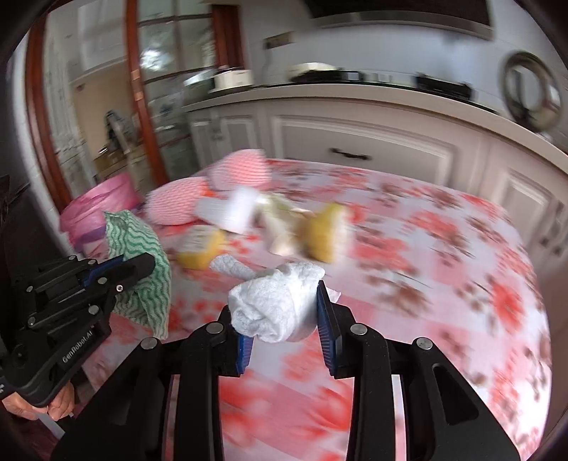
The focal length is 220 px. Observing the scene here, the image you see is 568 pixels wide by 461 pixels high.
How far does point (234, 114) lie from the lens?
2.791 ft

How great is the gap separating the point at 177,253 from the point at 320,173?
34.2cm

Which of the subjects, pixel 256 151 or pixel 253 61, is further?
pixel 253 61

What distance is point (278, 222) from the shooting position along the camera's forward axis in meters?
0.29

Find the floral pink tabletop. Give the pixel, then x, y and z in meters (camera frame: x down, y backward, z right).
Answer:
(444, 270), at (0.046, -0.224, 0.202)

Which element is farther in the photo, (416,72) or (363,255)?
(416,72)

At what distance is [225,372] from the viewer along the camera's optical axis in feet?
0.22

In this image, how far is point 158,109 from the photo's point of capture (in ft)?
3.73

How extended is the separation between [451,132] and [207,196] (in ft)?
1.73

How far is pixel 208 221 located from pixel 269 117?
607 millimetres

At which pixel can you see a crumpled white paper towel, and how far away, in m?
(277,301), 0.091 m

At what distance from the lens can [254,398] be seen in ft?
0.47

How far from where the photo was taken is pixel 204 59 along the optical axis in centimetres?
117.2

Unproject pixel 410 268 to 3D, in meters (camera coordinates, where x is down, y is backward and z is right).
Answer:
(0.042, -0.237, 0.153)

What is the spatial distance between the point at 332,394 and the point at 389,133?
55.9 cm

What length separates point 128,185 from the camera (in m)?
0.41

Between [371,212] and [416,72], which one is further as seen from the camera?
[416,72]

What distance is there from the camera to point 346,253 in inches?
10.65

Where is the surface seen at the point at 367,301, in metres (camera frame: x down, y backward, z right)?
(0.070, -0.211, 0.085)
